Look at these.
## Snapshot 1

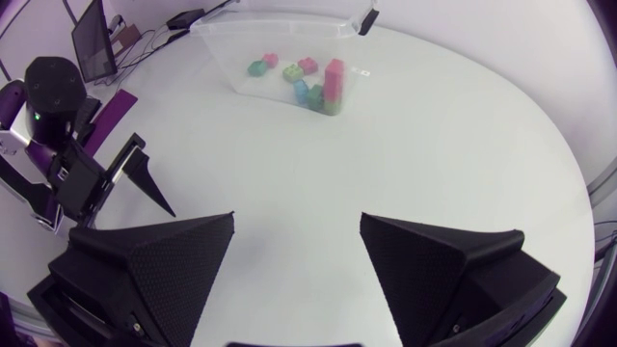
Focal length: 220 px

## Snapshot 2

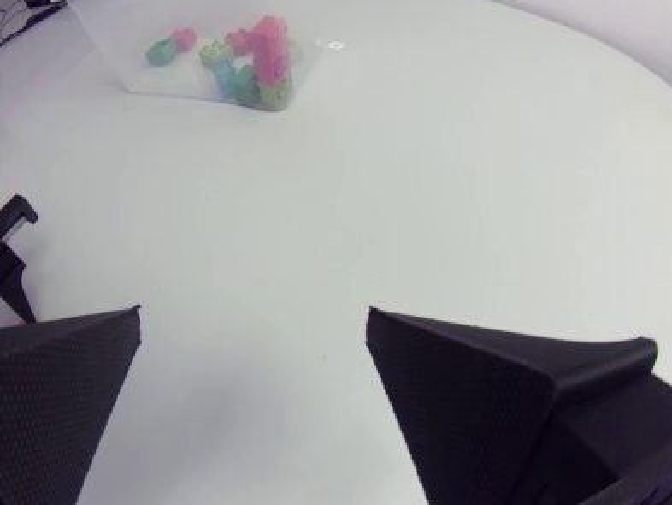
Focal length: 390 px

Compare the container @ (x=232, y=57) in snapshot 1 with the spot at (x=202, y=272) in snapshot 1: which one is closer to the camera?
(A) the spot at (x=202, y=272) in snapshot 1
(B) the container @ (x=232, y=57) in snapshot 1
(A)
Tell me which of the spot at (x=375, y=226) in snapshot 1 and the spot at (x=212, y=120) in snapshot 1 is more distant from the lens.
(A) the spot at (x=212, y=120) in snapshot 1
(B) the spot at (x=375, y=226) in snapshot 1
(A)
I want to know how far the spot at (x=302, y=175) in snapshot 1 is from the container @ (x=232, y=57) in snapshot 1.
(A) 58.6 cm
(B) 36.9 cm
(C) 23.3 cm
(C)
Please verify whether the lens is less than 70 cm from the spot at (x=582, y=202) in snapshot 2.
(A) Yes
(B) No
(A)
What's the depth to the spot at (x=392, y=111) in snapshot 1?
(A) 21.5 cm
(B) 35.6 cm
(B)
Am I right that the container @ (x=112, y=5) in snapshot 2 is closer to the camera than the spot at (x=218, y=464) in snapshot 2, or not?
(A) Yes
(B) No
(B)
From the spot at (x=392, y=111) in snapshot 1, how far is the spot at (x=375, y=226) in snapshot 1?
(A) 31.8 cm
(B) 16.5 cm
(A)
